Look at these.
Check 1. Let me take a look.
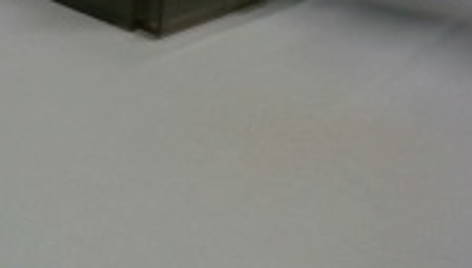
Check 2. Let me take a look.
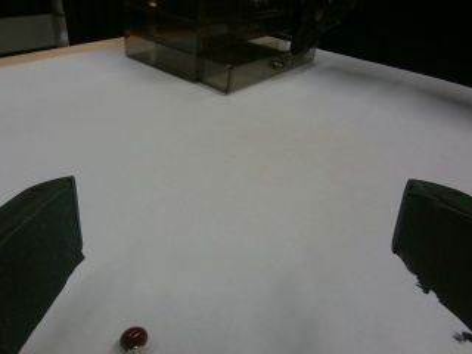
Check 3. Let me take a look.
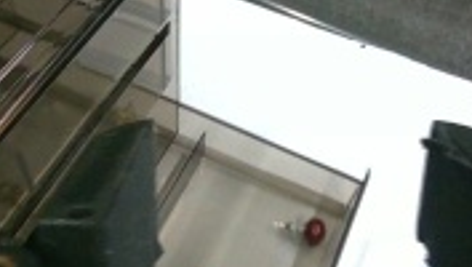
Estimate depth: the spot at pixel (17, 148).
roughly 5.5in

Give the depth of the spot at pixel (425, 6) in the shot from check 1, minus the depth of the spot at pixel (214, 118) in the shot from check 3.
12.1in

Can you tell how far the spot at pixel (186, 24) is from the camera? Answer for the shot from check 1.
roughly 16.7in

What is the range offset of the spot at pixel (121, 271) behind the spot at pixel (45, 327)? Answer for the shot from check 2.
roughly 1.2in

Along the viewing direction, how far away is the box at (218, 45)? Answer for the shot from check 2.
roughly 15.8in

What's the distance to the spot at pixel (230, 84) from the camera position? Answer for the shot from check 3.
roughly 10.9in

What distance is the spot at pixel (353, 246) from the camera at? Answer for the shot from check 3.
roughly 9.1in

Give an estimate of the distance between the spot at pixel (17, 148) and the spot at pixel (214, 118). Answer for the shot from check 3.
roughly 4.6in

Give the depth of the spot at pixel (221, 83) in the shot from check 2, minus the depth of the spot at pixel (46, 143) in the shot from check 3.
8.9in

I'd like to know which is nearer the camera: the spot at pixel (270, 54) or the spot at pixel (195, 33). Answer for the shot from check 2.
the spot at pixel (195, 33)

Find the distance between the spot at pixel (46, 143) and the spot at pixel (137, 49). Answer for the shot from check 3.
roughly 1.9in

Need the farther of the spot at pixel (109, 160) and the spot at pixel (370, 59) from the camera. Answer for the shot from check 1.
the spot at pixel (370, 59)

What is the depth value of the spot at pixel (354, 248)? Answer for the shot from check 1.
roughly 9.2in

